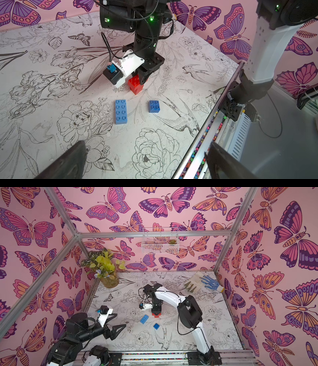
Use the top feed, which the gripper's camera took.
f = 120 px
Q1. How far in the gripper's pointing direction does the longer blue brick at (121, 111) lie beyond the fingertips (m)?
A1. 0.215 m

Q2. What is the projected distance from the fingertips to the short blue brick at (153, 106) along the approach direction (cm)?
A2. 24.5 cm

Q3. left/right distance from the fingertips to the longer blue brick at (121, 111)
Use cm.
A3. left 7.7 cm

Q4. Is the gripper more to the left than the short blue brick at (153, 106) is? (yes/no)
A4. yes

